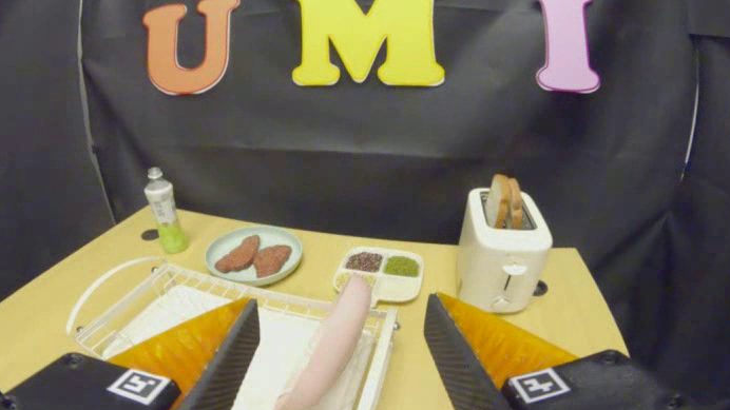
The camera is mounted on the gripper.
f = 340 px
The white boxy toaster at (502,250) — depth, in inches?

About 17.9 in

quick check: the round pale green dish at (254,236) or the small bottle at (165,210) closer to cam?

The small bottle

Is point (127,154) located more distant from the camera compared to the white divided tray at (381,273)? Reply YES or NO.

YES

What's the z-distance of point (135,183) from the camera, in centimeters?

About 89.6 cm

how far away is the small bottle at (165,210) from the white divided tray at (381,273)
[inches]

About 17.7 in

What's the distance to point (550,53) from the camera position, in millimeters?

About 582 mm

